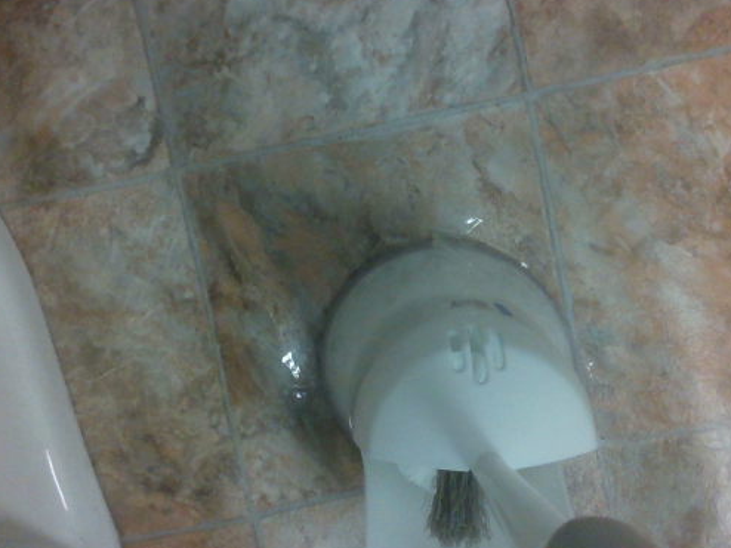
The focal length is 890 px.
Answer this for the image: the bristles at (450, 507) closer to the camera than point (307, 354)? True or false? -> true
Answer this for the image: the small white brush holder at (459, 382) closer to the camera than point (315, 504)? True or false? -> true
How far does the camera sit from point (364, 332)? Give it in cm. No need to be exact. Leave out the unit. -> 44
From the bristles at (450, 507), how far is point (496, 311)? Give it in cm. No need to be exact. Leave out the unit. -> 9
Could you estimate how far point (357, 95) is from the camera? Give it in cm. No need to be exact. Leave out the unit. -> 48
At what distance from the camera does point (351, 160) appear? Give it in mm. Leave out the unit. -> 486
